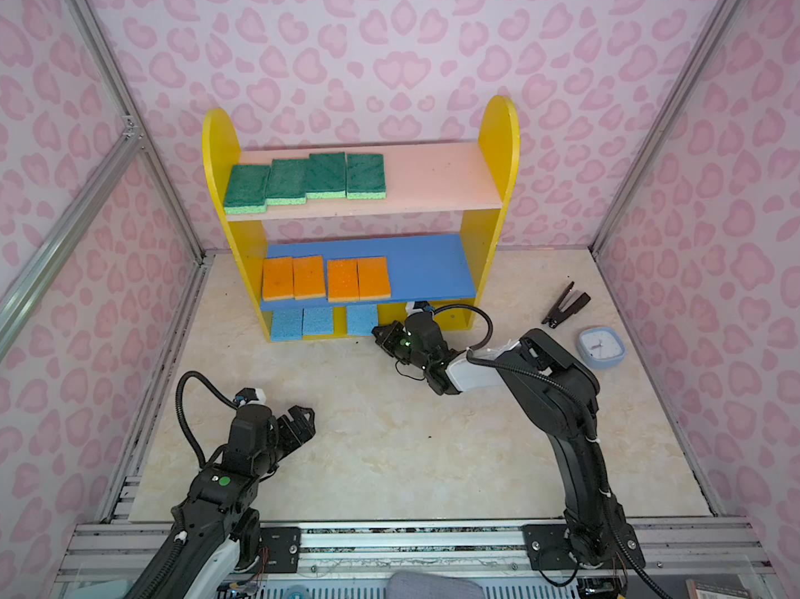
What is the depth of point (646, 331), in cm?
106.3
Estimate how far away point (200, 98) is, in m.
0.923
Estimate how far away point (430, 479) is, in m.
0.832
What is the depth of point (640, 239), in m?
1.087
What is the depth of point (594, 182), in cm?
109.7
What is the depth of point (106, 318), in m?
0.879
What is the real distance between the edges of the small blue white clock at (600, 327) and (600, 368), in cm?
9.9
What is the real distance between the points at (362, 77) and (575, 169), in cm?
58.5
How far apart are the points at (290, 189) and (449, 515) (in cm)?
67.0
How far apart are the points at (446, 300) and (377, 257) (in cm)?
19.3
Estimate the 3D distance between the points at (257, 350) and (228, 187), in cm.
44.0
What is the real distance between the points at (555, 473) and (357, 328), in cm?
51.5
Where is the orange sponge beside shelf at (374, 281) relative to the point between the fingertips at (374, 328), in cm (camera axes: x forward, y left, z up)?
-5.1, 0.0, 11.4
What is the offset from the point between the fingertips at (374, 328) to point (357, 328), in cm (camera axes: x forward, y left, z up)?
-0.8, 4.0, 0.2
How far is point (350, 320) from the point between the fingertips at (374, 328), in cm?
6.1
